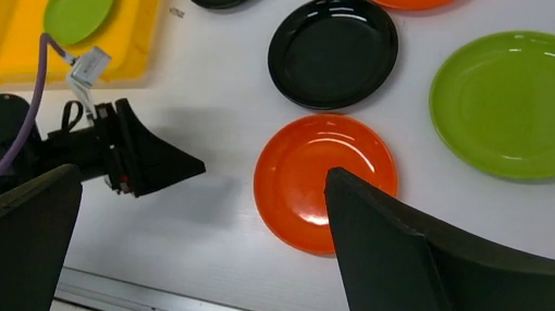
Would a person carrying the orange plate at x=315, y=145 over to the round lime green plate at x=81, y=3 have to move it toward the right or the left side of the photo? left
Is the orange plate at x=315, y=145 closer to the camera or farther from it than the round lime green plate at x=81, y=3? closer
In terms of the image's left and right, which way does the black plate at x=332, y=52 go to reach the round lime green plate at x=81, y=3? left
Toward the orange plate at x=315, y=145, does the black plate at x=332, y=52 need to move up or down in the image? down
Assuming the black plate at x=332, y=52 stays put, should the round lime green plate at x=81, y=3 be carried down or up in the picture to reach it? down
